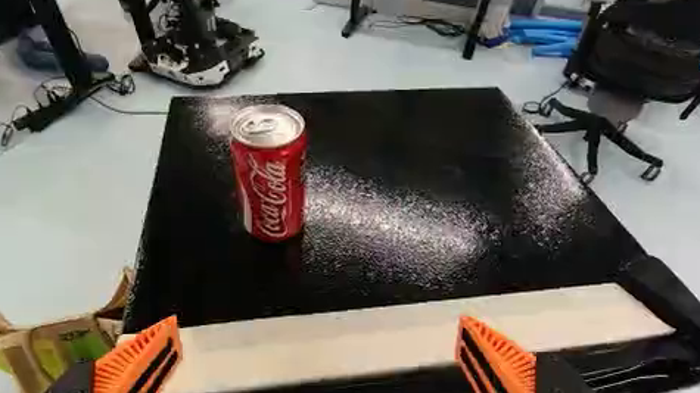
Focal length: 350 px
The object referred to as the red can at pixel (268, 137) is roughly 11.4 cm long.
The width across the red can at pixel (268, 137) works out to 5.4 cm.
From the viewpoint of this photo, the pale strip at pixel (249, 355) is 25.4 cm away.
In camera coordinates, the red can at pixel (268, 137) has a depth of 26.1 cm.
